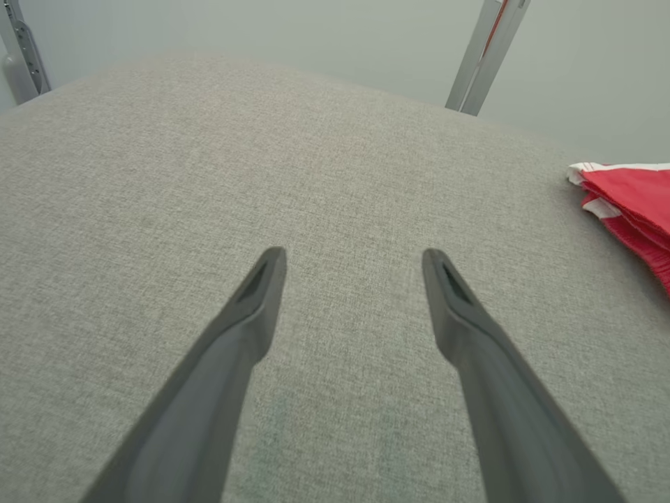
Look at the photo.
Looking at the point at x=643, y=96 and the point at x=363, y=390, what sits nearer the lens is the point at x=363, y=390.
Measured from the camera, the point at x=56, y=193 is 8.2 inches away.
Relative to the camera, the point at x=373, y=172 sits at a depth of 10.4 inches.
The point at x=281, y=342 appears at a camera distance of 6.6 inches.
